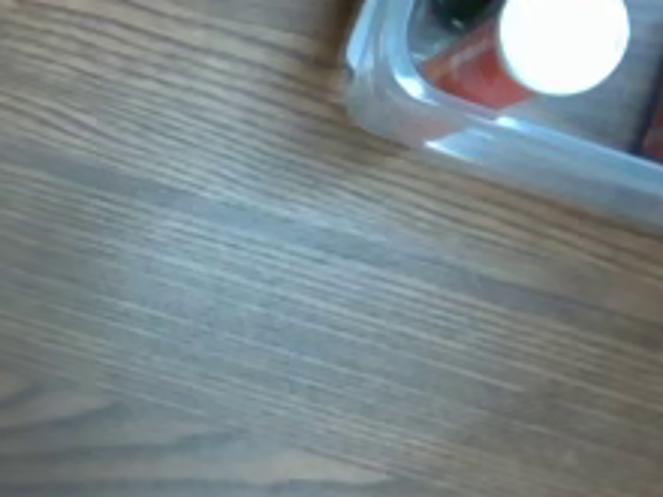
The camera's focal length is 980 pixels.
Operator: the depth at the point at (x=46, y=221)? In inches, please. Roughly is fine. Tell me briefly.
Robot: The estimated depth of the point at (x=46, y=221) from the camera is 15 inches.
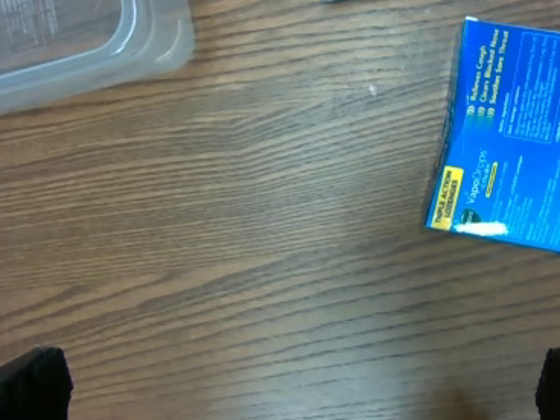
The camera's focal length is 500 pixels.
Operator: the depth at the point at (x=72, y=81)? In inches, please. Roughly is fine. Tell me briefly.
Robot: The estimated depth of the point at (x=72, y=81) from the camera is 10 inches.
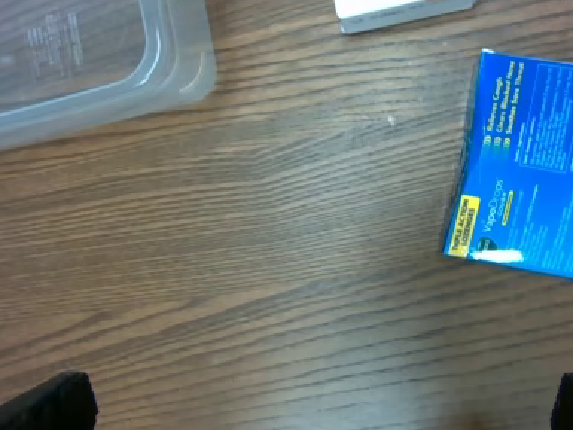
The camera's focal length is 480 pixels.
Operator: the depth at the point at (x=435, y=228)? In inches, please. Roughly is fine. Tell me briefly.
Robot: The estimated depth of the point at (x=435, y=228) from the camera is 11 inches.
